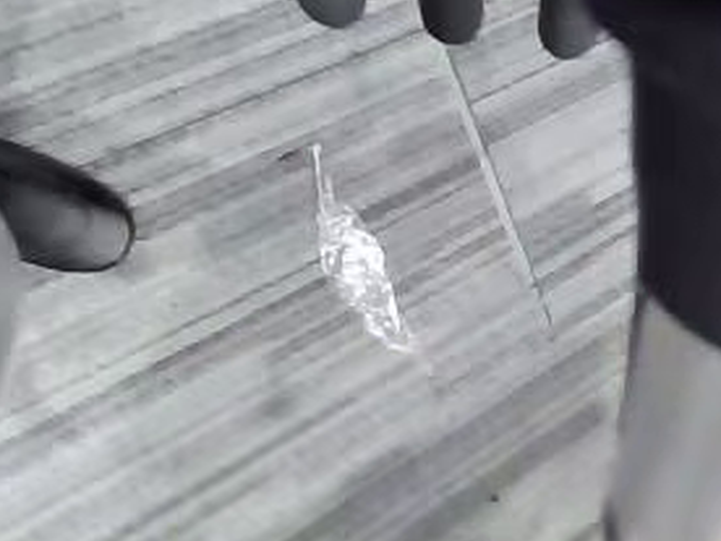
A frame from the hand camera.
The distance between the lens and the spot at pixel (105, 100) is 21.2in.
From the spot at pixel (105, 100) to the spot at pixel (675, 197) it is 20.8in.
The spot at pixel (664, 429) lies at roughly 2.6in from the camera.
The spot at pixel (698, 510) sits 2.6in from the camera.
The z-distance from the camera to the spot at pixel (675, 197) is 2.1in.
The spot at pixel (523, 22) lies at roughly 23.9in from the camera.
The straight-line distance between the spot at pixel (414, 199) and the spot at pixel (664, 429) is 21.7in.
